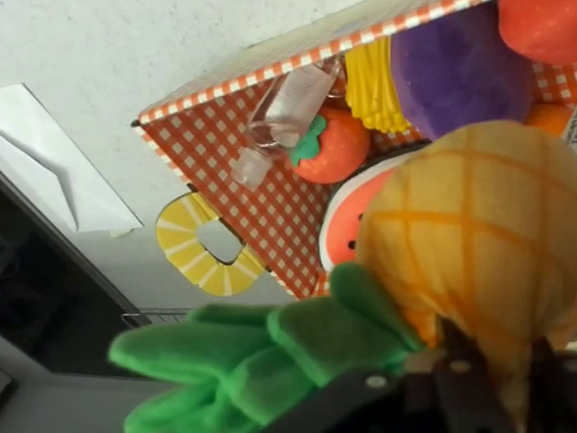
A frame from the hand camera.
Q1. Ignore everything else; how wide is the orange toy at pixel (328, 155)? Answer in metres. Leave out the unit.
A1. 0.039

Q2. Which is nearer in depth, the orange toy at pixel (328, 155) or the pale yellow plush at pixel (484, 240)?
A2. pale yellow plush

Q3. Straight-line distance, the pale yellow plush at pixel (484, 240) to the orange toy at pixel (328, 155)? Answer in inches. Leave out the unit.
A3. 9.6

